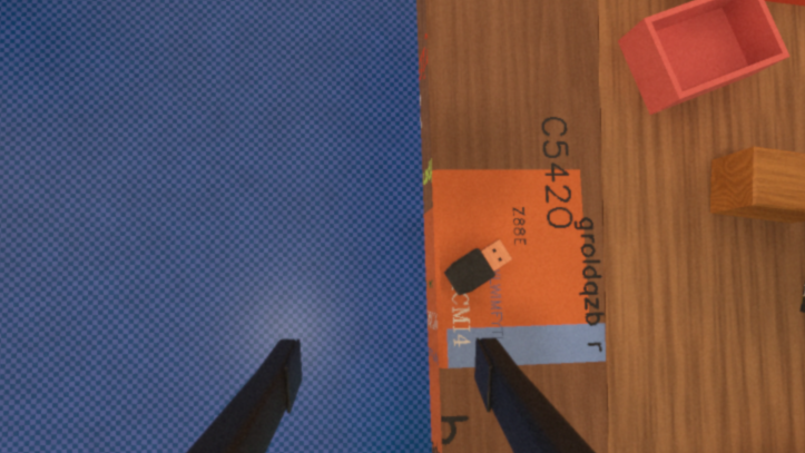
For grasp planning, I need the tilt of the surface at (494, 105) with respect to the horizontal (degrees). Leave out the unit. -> 0
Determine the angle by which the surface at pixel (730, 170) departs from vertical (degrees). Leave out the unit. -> 0
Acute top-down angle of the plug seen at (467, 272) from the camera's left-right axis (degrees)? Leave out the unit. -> 33
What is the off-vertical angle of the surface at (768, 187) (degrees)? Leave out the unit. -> 90
